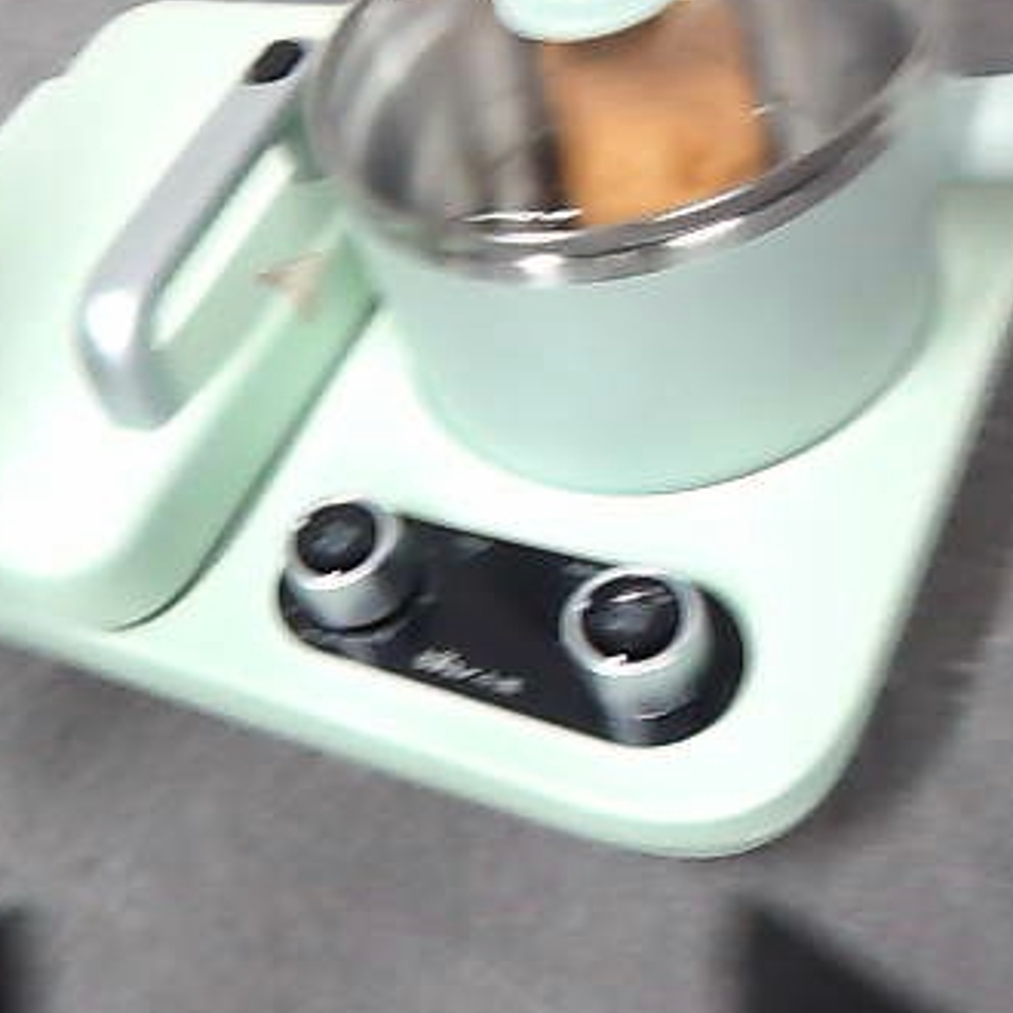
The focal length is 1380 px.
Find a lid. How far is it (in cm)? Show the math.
Pixel: (446, 118)
Edge pixels: (314, 81), (913, 81)
Apparent span = 913 - 314 = 599 px
Physical span: about 15.2 cm
Depth = focal length * physical span / apparent span = 1380 * 15.2 / 599 = 35.0 cm
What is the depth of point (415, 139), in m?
0.385
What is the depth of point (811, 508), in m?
0.356
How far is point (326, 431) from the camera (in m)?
0.424
